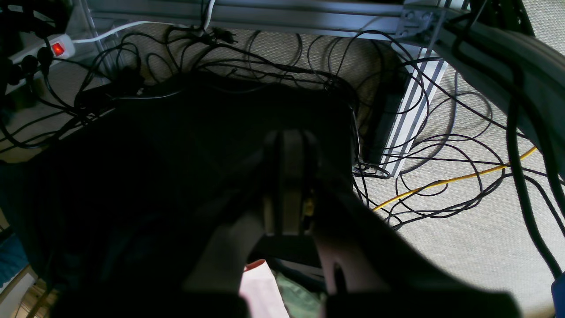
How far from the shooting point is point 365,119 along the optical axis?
62.9 centimetres

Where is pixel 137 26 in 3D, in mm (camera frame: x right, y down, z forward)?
(-396, -356, 628)

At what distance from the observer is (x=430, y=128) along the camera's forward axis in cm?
63.0

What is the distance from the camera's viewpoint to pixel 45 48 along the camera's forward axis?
510 mm

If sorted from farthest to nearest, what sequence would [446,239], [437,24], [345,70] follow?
[446,239]
[345,70]
[437,24]

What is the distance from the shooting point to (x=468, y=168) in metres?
0.662

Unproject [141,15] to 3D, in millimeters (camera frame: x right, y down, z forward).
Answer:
(-341, -341, 555)

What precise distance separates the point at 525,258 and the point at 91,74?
1.438 m

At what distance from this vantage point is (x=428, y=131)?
63.6cm

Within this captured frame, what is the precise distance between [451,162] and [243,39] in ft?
2.126

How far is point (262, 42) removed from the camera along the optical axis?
590mm

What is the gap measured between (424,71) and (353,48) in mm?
162

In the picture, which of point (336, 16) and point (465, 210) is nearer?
point (336, 16)

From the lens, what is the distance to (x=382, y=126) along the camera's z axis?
1.884 ft

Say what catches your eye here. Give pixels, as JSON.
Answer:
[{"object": "yellow cable", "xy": [451, 180]}]

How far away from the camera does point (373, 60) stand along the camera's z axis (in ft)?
1.803

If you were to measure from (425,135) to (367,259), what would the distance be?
693mm

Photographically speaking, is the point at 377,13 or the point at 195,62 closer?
the point at 377,13
